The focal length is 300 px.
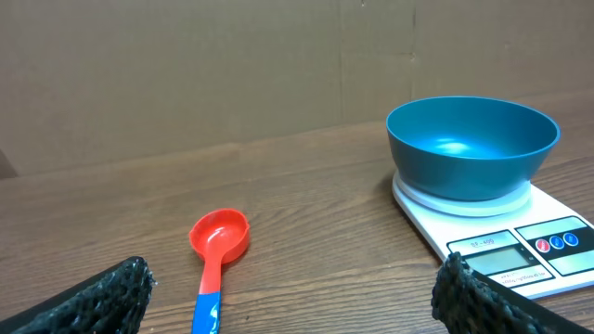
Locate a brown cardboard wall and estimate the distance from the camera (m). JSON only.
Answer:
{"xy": [232, 64], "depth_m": 0.544}

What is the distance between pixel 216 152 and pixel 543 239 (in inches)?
19.55

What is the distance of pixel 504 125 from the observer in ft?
1.19

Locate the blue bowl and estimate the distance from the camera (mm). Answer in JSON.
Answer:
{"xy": [471, 147], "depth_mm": 392}

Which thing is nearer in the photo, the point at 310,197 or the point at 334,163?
the point at 310,197

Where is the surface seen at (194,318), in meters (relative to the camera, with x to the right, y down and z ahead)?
(-0.089, 0.130, 0.258)

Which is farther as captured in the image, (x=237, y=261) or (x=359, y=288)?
(x=237, y=261)

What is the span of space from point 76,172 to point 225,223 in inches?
15.97

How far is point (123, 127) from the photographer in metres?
0.57

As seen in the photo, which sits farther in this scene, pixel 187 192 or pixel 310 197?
pixel 187 192

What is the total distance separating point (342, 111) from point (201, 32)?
11.68 inches

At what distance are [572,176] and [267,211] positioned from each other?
400mm

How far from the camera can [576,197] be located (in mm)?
354

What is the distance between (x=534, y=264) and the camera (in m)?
0.26

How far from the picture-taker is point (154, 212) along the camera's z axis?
0.43 m

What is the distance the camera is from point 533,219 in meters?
0.30

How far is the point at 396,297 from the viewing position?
0.887 ft

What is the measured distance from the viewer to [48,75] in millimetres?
511

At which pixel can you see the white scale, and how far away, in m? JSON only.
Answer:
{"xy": [548, 250], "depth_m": 0.272}

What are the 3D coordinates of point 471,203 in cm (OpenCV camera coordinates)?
(17.8, 3.6, 30.6)

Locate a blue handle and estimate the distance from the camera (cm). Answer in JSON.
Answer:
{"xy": [207, 314], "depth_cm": 26.0}
